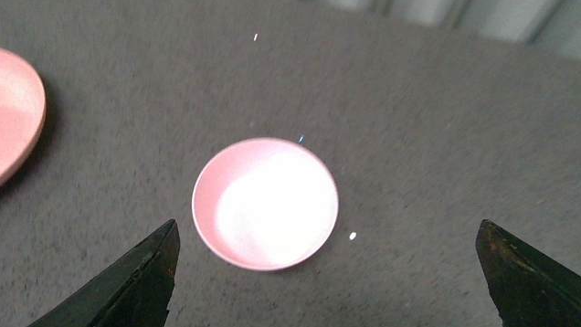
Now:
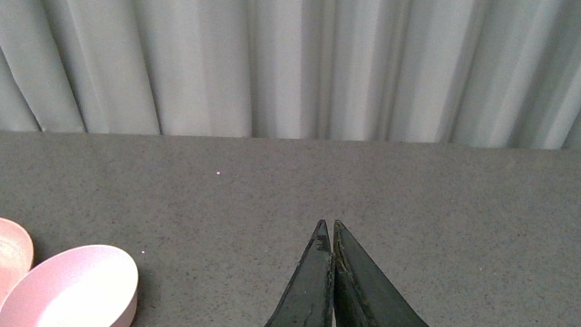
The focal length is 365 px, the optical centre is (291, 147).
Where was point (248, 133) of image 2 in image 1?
out of view
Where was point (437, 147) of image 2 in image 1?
[517, 49]
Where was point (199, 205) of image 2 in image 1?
[231, 73]
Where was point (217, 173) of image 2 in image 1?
[255, 36]
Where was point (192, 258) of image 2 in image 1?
[219, 133]
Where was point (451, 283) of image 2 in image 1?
[503, 211]
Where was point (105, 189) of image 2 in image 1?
[125, 36]
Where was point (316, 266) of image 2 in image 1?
on the gripper
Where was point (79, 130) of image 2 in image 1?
out of view
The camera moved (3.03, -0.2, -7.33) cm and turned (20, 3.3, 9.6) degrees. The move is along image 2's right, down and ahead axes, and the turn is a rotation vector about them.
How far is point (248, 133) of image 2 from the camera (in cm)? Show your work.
Match in image 1: out of view, so can't triangulate
Estimated depth ≈ 69.9 cm
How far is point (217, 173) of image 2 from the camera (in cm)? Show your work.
Match in image 1: (255, 36)
Lens distortion: small
Without the rotation = (255, 36) rotated by (-20, -3.3, -9.6) degrees = (228, 175)
Disparity in x = 228 − 217 = 11 px
Pixels from centre = 228 − 291 = -63 px
Depth = (focal length × move right − pixels from centre × move ahead) / disparity = (365 × 3.03 − (-63) × (-7.33)) / 11 = (1105.95 − 461.79) / 11 = 644.16 / 11 = 58.6 cm
